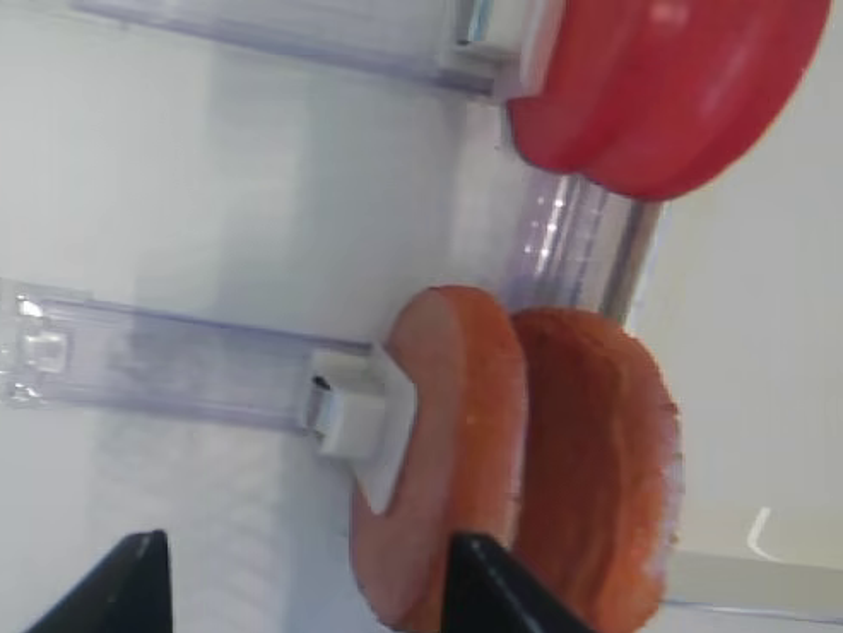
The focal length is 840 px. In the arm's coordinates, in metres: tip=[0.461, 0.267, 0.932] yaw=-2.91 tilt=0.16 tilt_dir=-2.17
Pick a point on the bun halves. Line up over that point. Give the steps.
Bun halves: pixel (508, 462)
Going straight down, the gripper lands at: (244, 332)
Gap right in the image ≈ 0.054 m
Gap up in the image ≈ -0.011 m
Image right, in the arm's axes = (cos(yaw), sin(yaw)) = (cos(-2.91), sin(-2.91)) = (-0.973, -0.230)
Image up, in the arm's axes = (-sin(yaw), cos(yaw)) = (0.230, -0.973)
Move = gap right * image right + gap up * image up = 0.054 * (-0.973, -0.230) + (-0.011) * (0.230, -0.973) = (-0.055, -0.002) m
New position = tip + move = (0.461, 0.267) + (-0.055, -0.002) = (0.406, 0.265) m
Distance to move = sqrt((-0.055)^2 + (-0.002)^2) = 0.055 m
Lined up to begin with (within 0.02 m)? 0.055 >= 0.02, so no
